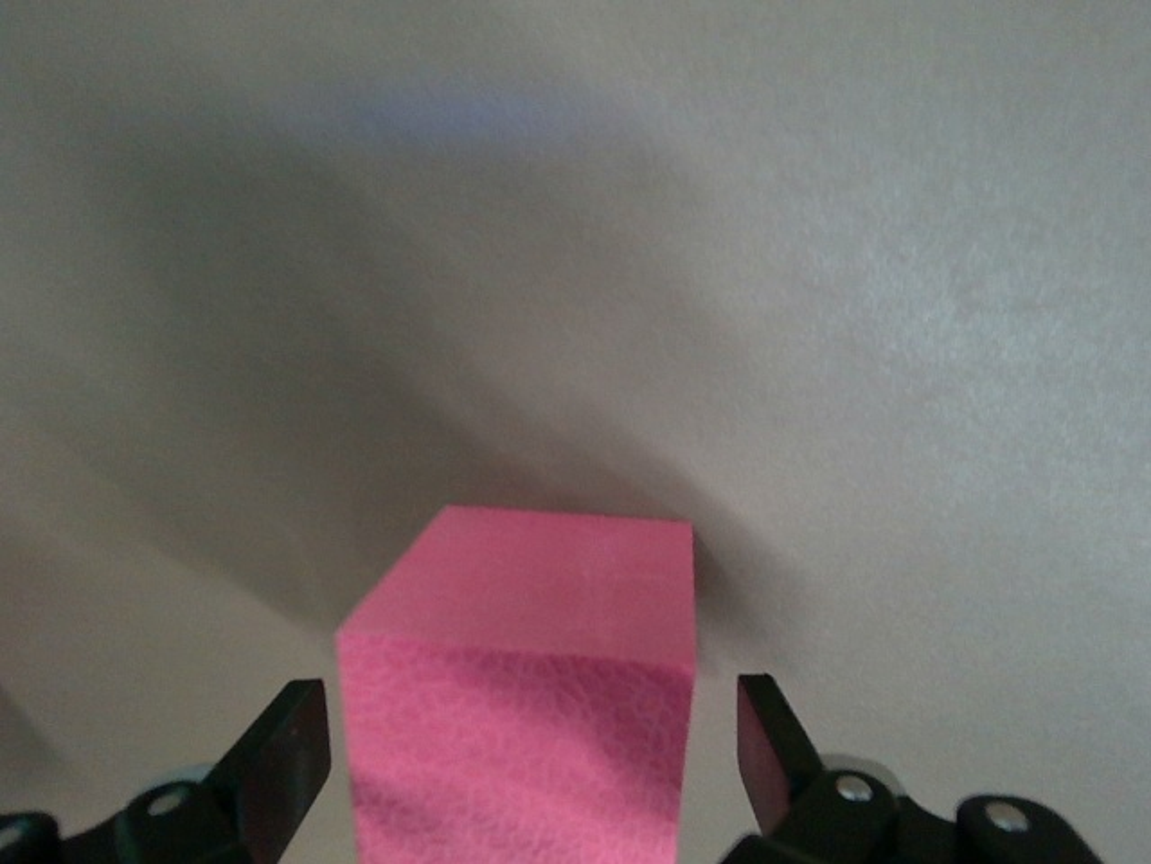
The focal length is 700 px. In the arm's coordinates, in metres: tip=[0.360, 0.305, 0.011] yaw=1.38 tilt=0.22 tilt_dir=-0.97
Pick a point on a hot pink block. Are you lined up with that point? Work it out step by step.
Hot pink block: pixel (520, 701)
Where the gripper would land: (534, 688)
Offset right in the picture: about 0.008 m (measured parallel to the ground, though from here the point appears left of the landing spot)
Offset up in the picture: about 0.028 m
Picture right, in the arm's axes = (cos(yaw), sin(yaw)) = (cos(1.38), sin(1.38)) = (0.190, 0.982)
Picture up, in the arm's axes = (-sin(yaw), cos(yaw)) = (-0.982, 0.190)
Move = offset right * picture right + offset up * picture up = 0.008 * (0.190, 0.982) + 0.028 * (-0.982, 0.190) = (-0.026, 0.013) m
Goal = tip + move = (0.360, 0.305) + (-0.026, 0.013) = (0.334, 0.318) m
Length of the move = sqrt((-0.026)^2 + 0.013^2) = 0.029 m
Lined up (within 0.02 m)? 0.029 >= 0.02, so no
